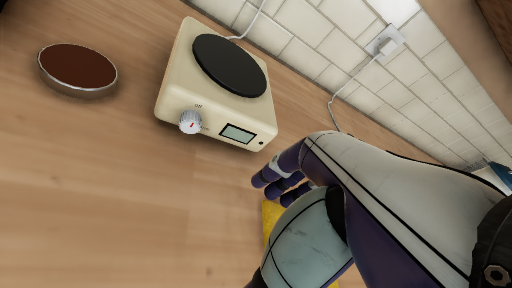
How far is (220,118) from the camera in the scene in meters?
0.276

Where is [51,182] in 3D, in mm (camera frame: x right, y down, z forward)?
(-171, 32, 186)

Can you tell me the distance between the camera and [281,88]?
0.546 metres

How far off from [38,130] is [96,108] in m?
0.055

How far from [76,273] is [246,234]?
0.521 ft

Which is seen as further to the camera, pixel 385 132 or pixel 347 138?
pixel 385 132

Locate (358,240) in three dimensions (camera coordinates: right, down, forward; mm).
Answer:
(29, 27, 63)

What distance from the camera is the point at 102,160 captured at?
218 millimetres

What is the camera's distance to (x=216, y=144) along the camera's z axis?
1.042 feet

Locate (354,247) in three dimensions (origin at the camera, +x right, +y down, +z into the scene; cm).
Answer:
(2.9, 3.1, 6.6)

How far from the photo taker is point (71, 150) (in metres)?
0.207

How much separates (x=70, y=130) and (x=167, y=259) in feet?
0.511

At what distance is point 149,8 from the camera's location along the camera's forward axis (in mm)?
408

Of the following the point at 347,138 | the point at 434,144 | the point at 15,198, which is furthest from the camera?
the point at 434,144

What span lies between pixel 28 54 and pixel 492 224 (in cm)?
36.0

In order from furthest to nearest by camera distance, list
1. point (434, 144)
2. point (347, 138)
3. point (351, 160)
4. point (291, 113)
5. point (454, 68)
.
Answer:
point (434, 144), point (454, 68), point (291, 113), point (347, 138), point (351, 160)

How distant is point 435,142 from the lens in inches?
41.04

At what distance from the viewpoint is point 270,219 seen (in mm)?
289

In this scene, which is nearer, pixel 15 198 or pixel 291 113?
pixel 15 198

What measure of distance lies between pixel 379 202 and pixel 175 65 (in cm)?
26.2

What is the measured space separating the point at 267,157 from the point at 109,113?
0.226 meters

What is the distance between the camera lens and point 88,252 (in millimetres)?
175
